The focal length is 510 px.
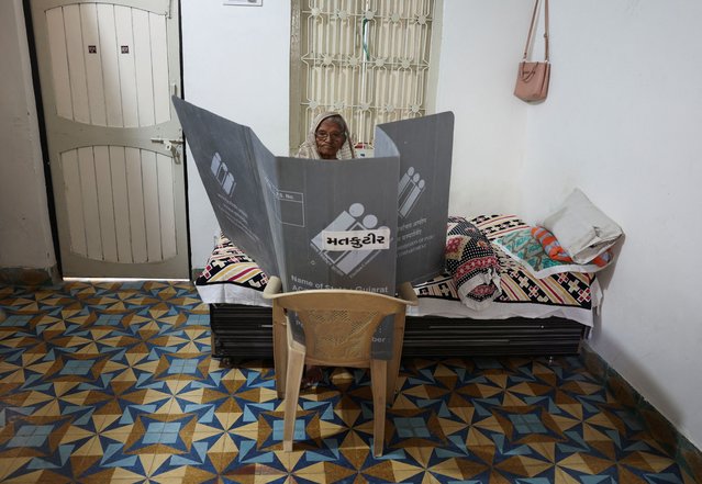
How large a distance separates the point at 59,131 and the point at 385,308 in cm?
286

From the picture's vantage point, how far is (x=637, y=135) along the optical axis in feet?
8.07

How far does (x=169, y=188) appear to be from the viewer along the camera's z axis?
3604mm

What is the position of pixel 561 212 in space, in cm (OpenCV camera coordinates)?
(119, -17, 289)

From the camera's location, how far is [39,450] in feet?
6.71

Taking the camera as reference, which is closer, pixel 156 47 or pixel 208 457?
pixel 208 457

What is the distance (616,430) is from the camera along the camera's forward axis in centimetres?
234

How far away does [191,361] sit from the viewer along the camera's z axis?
2.73 m

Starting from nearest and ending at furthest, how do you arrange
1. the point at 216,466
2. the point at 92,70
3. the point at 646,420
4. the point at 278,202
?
the point at 278,202 → the point at 216,466 → the point at 646,420 → the point at 92,70

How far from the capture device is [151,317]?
3.20m

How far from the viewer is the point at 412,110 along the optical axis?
143 inches

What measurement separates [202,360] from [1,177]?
6.51 feet

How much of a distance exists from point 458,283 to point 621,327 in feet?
2.81

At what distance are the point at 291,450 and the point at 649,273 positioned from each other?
1806mm

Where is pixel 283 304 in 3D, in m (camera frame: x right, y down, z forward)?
(-0.23, 0.21, 1.74)

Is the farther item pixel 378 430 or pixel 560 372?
pixel 560 372

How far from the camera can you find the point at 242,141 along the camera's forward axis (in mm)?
1563

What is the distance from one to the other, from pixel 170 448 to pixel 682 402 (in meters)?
2.16

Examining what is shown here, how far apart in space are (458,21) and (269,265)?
2403 millimetres

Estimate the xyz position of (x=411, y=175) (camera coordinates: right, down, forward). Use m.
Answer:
(0.20, -0.22, 1.65)

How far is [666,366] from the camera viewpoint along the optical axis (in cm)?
226

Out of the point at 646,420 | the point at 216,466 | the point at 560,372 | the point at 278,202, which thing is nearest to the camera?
the point at 278,202

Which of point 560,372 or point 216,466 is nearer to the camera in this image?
point 216,466
